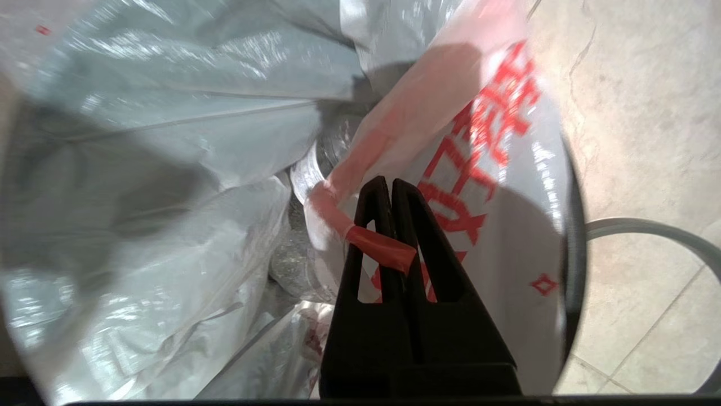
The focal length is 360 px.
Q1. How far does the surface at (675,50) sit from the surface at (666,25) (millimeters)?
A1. 26

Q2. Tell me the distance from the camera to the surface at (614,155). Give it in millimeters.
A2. 374

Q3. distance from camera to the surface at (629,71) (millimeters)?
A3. 360

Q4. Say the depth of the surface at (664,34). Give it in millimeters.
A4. 351

